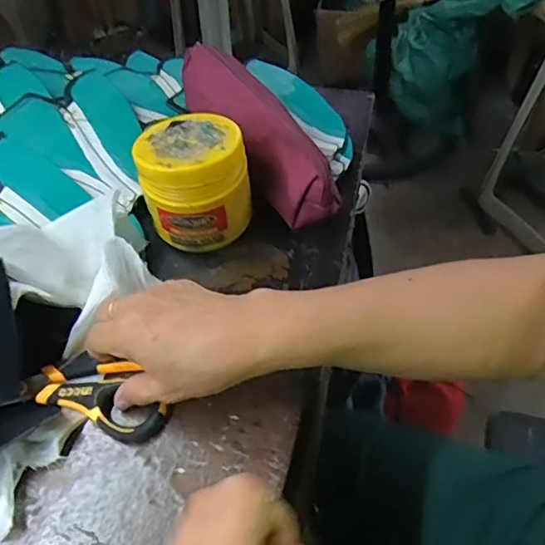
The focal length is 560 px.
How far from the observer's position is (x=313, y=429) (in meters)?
0.42

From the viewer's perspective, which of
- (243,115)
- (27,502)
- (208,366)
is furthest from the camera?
(243,115)

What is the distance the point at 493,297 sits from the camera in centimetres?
34.5

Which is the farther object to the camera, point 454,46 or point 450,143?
point 450,143

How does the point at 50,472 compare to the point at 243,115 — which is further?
the point at 243,115

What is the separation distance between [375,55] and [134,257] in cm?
140.2

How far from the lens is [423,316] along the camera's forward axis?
0.34 metres

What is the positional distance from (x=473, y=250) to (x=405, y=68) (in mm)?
527

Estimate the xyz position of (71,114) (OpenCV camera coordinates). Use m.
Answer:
(-0.213, -0.168, 0.596)

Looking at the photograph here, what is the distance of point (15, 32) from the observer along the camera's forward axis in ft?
6.87

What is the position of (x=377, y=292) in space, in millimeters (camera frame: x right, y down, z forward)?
(67, 13, 357)

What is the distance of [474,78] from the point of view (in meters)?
1.58

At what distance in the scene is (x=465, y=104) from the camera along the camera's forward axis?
5.293ft

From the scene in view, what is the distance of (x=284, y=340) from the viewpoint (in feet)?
1.12

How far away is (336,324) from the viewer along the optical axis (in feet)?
1.12

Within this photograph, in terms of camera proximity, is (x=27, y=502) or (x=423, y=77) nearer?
(x=27, y=502)

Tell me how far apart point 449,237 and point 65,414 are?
1.36 metres

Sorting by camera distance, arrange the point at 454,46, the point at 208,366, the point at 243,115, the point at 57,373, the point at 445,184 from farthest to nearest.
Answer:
1. the point at 445,184
2. the point at 454,46
3. the point at 243,115
4. the point at 57,373
5. the point at 208,366

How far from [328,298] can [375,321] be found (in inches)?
1.33

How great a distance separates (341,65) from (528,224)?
0.80 meters

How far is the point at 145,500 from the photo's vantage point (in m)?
0.37

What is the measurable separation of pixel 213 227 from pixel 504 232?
1.19 metres

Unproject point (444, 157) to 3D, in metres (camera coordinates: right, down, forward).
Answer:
(0.518, -0.346, 1.686)
